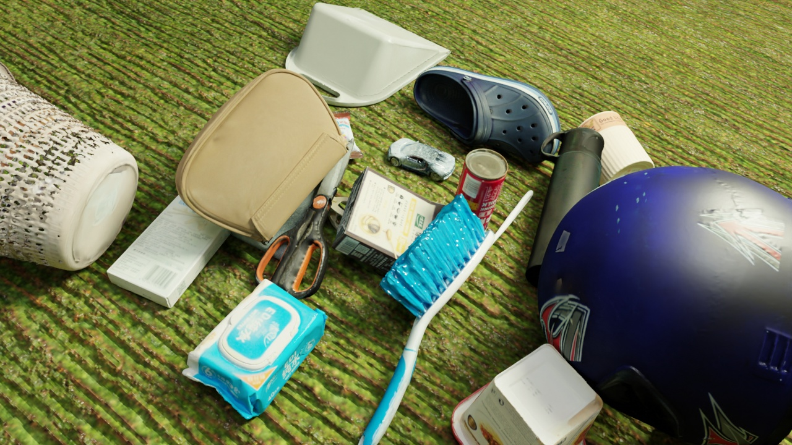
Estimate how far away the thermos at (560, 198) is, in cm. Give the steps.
Edges: (554, 132), (536, 285)
Physical size across the view ~ 20.9 cm
Size in the image = sqrt((554 - 536)**2 + (285 - 132)**2) = 154 px
Focal length ~ 570 px
Depth = focal length * physical size / size in the image = 570 * 20.9 / 154 = 77.4 cm
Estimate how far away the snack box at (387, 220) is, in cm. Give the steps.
Edges: (352, 185), (429, 224)
Physical size across the view ~ 10.9 cm
Size in the image = sqrt((429 - 352)**2 + (224 - 185)**2) = 86 px
Depth = focal length * physical size / size in the image = 570 * 10.9 / 86 = 72.2 cm
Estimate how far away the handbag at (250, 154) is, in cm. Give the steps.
Edges: (312, 84), (198, 215)
Physical size across the view ~ 21.1 cm
Size in the image = sqrt((312 - 198)**2 + (215 - 84)**2) = 174 px
Depth = focal length * physical size / size in the image = 570 * 21.1 / 174 = 69.1 cm
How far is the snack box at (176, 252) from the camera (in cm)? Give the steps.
Edges: (198, 214), (135, 293)
Physical size across the view ~ 12.5 cm
Size in the image = sqrt((198 - 135)**2 + (293 - 214)**2) = 101 px
Depth = focal length * physical size / size in the image = 570 * 12.5 / 101 = 70.5 cm
